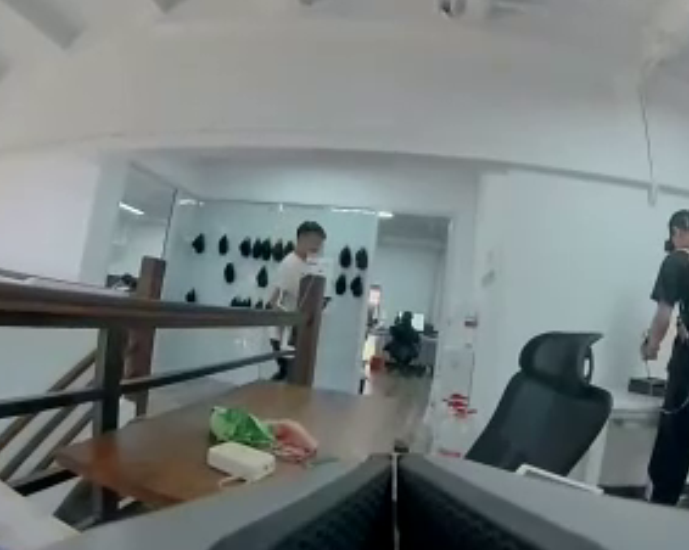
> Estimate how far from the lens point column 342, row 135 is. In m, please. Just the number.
2.56
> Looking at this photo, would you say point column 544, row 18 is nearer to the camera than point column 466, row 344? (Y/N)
Y
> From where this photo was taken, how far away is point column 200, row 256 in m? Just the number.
4.91
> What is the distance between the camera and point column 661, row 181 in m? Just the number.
2.00
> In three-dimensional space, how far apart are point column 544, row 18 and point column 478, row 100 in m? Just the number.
0.95
